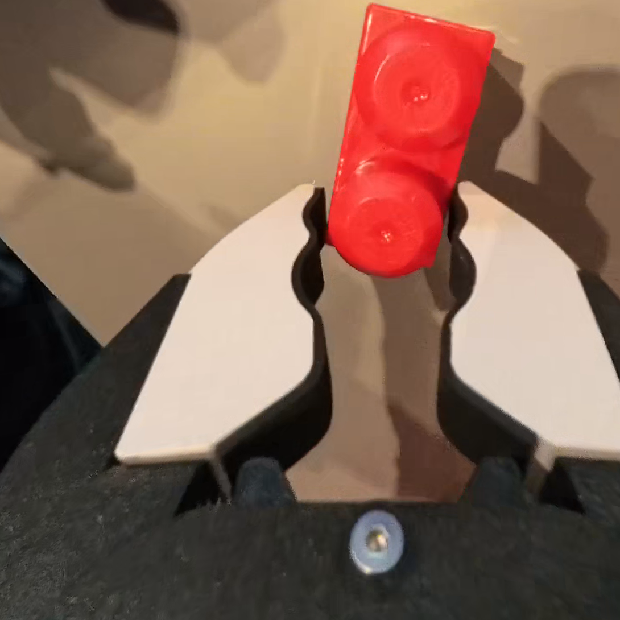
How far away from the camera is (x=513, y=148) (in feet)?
0.49

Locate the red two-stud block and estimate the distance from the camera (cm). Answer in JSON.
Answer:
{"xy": [412, 132], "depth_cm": 9.0}

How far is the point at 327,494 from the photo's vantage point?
0.955 feet

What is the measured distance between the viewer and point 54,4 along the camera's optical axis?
18.9 cm

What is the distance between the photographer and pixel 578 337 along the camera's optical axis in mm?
74

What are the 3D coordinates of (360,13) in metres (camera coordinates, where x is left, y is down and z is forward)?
(-0.018, -0.107, 0.146)

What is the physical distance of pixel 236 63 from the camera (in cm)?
17.4

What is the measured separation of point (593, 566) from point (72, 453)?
0.07 m

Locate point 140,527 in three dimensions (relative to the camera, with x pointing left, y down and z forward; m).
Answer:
(0.018, 0.024, 0.065)

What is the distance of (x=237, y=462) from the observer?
0.07m

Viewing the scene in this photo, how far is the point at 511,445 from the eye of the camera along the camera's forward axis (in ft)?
0.22

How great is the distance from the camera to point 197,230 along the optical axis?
225 mm
